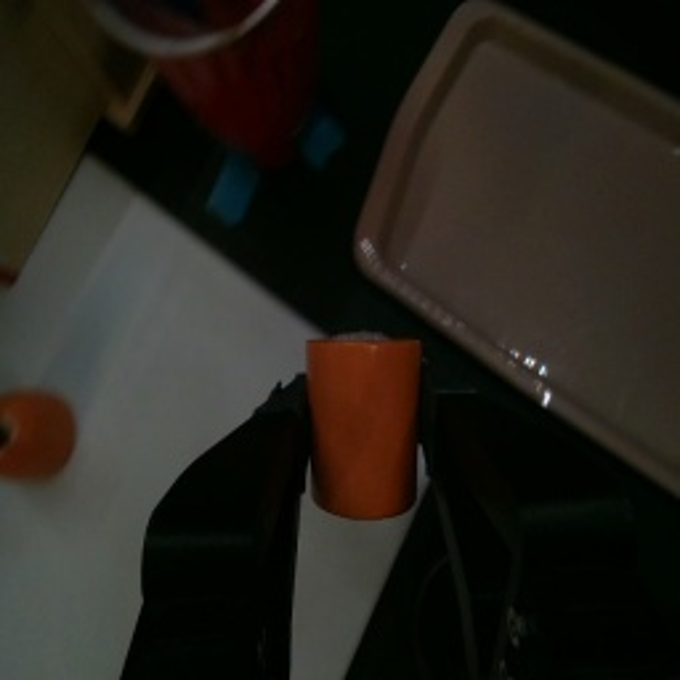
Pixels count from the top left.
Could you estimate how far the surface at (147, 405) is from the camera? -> 26.2 cm.
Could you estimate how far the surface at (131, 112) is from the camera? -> 27.4 cm.
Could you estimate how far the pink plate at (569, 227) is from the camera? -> 24.8 cm.
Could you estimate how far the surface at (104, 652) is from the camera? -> 24.1 cm.
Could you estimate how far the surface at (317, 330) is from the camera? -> 25.7 cm.
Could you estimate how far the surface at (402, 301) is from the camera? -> 24.9 cm.
